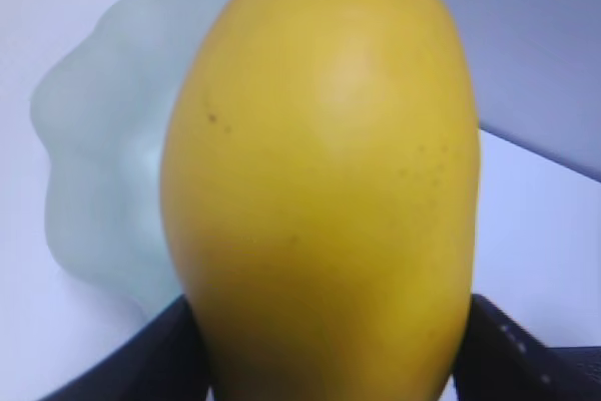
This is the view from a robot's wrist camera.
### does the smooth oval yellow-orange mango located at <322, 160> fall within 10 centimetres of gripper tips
yes

